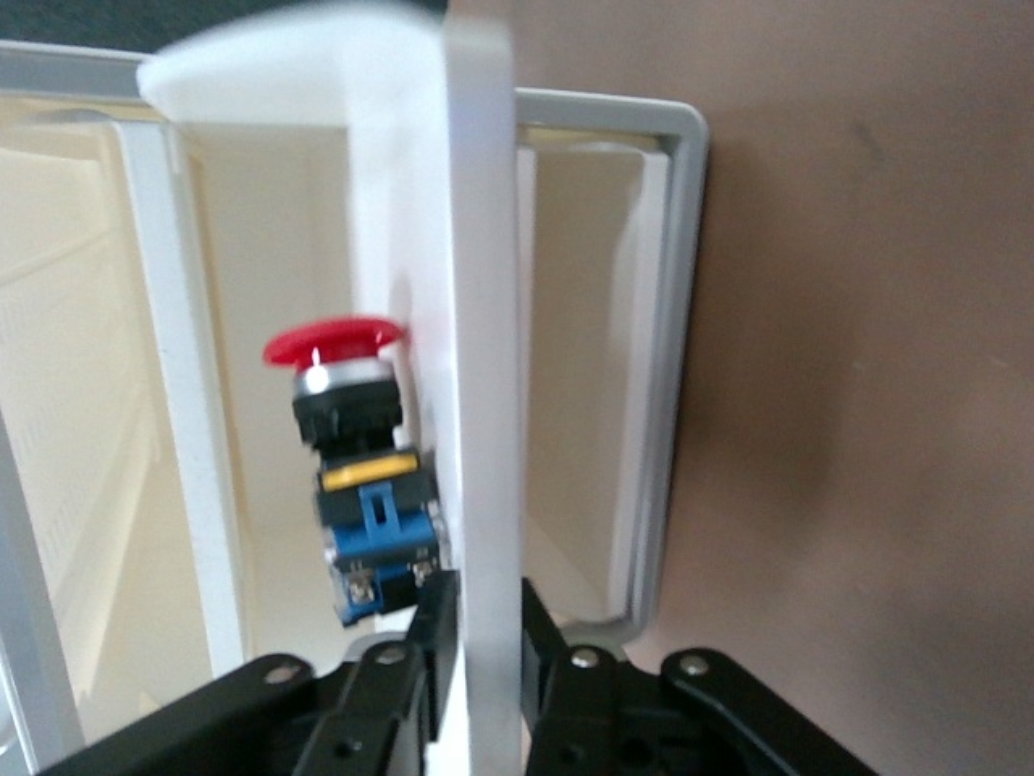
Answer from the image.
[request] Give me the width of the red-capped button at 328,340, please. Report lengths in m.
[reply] 0.013
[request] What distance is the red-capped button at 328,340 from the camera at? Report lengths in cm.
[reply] 18.0
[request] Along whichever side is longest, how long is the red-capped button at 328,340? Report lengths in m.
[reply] 0.041
